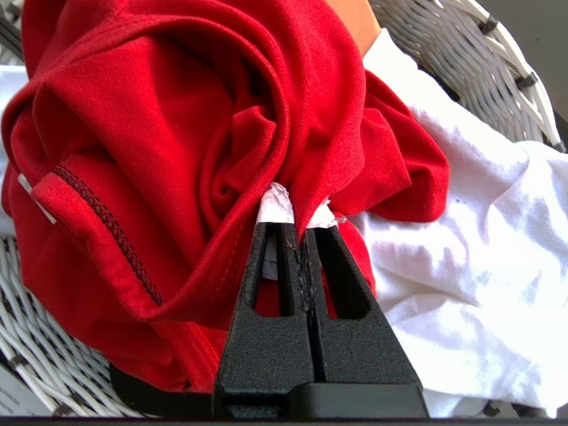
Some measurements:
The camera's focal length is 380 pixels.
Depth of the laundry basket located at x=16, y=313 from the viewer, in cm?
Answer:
Approx. 24.4 cm
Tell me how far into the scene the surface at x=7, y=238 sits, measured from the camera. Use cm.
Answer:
Approx. 25.4 cm
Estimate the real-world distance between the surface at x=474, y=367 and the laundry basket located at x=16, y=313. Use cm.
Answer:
Approx. 28.4 cm
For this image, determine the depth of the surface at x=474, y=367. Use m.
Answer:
Approx. 0.212 m
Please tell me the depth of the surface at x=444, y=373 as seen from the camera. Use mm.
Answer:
Approx. 213 mm
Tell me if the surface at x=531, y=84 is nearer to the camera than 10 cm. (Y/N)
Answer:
N
